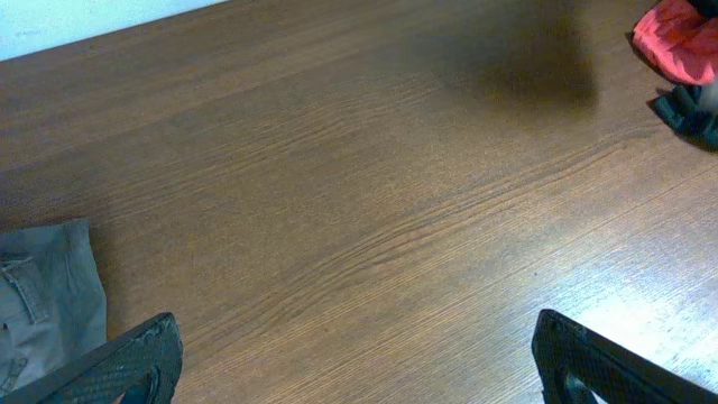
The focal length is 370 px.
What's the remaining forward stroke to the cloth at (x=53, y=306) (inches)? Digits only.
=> 6.3
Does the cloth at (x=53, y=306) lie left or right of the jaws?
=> left
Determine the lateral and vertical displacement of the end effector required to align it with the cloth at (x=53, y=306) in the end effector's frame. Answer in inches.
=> left by 10.1, down by 5.4
